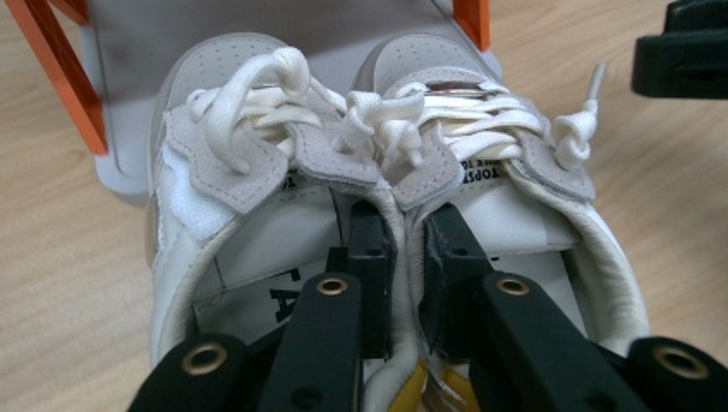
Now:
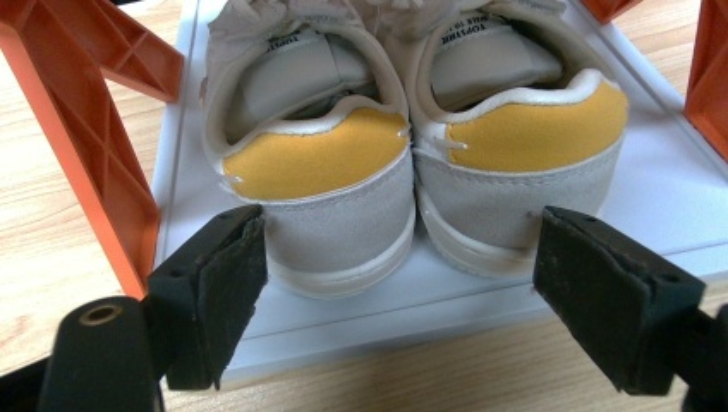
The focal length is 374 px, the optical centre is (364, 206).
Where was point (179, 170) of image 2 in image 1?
[106, 71]
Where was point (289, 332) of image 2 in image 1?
hidden
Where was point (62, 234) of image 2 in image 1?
[6, 125]
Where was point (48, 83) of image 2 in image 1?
out of view
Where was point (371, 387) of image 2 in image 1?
hidden
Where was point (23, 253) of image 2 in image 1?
out of view
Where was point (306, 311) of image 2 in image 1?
hidden
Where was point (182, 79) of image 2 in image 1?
[91, 5]
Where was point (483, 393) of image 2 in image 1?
hidden
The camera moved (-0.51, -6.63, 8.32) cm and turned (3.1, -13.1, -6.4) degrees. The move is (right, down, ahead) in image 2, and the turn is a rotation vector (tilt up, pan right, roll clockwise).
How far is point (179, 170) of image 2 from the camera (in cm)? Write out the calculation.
In image 1: (106, 71)
Lens distortion: small
With the camera's turn undone = (106, 71) rotated by (-3.1, 13.1, 6.4) degrees = (233, 87)
Shift in y = 87 - 170 = -83 px
Pixels from centre = 87 - 206 = -119 px
Depth = (focal length * move down - pixels from centre * move ahead) / shift = (374 * (-6.63) - (-119) * 8.32) / (-83) = (-2479.62 - (-990.08)) / (-83) = -1489.54 / (-83) = 17.9 cm
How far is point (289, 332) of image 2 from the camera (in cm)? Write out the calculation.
In image 1: hidden, so can't triangulate
Depth by eye: about 13.2 cm
